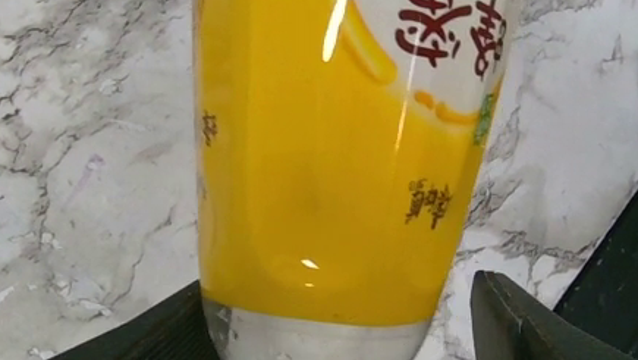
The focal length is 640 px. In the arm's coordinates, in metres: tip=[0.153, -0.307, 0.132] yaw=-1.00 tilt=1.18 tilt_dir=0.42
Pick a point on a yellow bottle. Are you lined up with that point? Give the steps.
Yellow bottle: pixel (354, 110)
Going straight down, the gripper lands at: (348, 285)
Offset right in the image ≈ -0.017 m
Offset up in the image ≈ 0.018 m
Image right, in the arm's axes = (cos(yaw), sin(yaw)) = (cos(-1.00), sin(-1.00)) = (0.540, -0.841)
Image up, in the arm's axes = (-sin(yaw), cos(yaw)) = (0.841, 0.540)
Move = offset right · image right + offset up · image up = -0.017 · (0.540, -0.841) + 0.018 · (0.841, 0.540) = (0.006, 0.024) m
New position = tip + move = (0.153, -0.307) + (0.006, 0.024) = (0.159, -0.283) m
Length of the move = √(0.006² + 0.024²) = 0.025 m
Lined up (within 0.02 m)? 0.025 ≥ 0.02, so no
